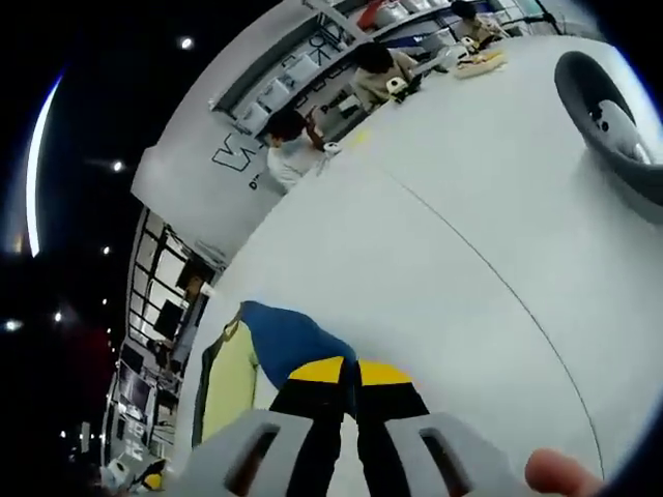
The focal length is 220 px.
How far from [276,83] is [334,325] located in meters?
2.167

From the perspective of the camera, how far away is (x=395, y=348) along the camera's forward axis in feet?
0.553

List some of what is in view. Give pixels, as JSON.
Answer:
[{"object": "blue cuff fabric", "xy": [290, 346]}]

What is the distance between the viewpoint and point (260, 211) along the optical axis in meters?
2.710

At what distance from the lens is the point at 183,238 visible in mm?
2350

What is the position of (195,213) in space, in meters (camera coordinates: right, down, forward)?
(-1.995, -0.603, 2.378)

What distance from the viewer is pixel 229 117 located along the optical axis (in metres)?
1.966

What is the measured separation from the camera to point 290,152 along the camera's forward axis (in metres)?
1.253

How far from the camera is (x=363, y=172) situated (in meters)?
0.459

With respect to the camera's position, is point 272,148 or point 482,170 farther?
point 272,148

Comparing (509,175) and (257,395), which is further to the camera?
(257,395)

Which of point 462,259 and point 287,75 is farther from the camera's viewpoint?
point 287,75

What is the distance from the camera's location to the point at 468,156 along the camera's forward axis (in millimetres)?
230

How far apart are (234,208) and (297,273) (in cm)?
267.0

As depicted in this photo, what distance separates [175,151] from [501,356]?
3.270 metres

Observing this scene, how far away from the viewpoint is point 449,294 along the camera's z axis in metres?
0.161

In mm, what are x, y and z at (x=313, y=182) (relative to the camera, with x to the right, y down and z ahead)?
(-115, -280, 764)

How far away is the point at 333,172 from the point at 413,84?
0.478m
